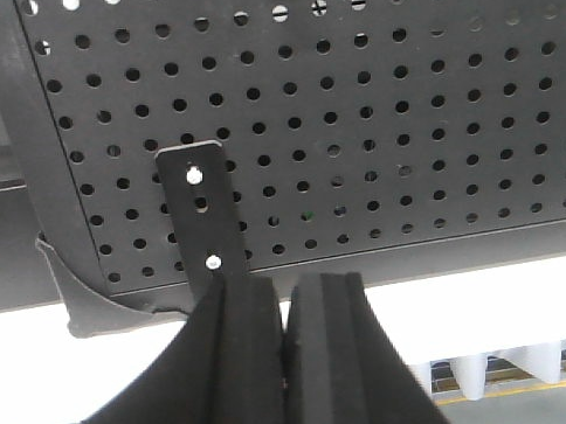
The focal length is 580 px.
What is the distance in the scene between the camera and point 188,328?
9.4 cm

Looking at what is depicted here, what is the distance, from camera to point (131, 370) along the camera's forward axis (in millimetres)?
292

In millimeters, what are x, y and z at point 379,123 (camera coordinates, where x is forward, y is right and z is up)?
(254, 43, 39)

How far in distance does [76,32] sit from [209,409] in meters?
0.190

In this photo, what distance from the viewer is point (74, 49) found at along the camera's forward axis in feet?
0.742

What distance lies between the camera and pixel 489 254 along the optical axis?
0.294 meters

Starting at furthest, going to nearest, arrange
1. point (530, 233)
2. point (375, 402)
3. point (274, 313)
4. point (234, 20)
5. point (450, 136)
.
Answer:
1. point (530, 233)
2. point (450, 136)
3. point (234, 20)
4. point (274, 313)
5. point (375, 402)

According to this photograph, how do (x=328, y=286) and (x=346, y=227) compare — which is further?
(x=346, y=227)

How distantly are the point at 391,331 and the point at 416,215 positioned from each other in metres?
0.061

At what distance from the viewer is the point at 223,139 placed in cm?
25.3

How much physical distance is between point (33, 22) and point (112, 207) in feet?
0.278

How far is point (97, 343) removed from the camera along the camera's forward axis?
29.4 cm

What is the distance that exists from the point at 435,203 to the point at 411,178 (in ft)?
0.064

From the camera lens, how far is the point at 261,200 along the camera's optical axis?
26.6 cm

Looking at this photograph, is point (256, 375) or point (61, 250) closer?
point (256, 375)

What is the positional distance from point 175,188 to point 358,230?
8.9 centimetres

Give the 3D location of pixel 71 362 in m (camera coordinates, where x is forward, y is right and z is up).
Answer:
(0.291, -0.103, -0.073)

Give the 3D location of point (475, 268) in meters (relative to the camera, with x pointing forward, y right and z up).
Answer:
(0.297, 0.098, -0.028)

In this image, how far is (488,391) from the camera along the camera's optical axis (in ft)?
4.186

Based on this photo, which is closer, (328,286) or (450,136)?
(328,286)

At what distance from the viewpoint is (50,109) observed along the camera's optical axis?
23.7 cm

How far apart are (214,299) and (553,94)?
0.212 m

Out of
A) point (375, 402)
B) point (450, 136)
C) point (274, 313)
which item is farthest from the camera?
point (450, 136)
